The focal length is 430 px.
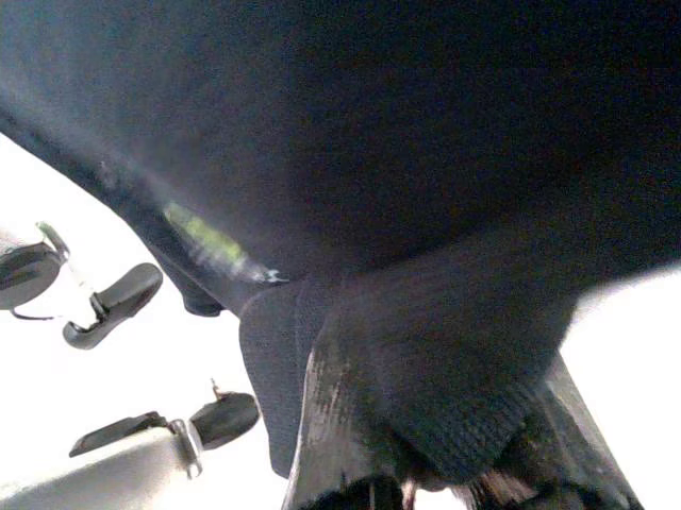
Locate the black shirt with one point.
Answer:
(404, 159)

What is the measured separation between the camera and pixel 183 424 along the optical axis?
0.367 m

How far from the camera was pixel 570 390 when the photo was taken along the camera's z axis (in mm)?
62

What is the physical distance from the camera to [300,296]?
11.0cm

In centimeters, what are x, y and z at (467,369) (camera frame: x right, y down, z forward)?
(1.8, 1.7, 5.9)

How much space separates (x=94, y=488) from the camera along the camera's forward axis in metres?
0.309

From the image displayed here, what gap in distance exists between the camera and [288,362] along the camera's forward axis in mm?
116

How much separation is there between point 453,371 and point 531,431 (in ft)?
0.042

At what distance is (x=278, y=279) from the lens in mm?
130

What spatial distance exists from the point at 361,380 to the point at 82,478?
0.334 m

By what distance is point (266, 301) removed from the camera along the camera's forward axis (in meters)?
0.116

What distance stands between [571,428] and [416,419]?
0.072 feet

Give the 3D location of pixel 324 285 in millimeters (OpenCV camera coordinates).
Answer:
(-4, 9, 105)

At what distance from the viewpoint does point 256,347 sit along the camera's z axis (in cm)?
12.0
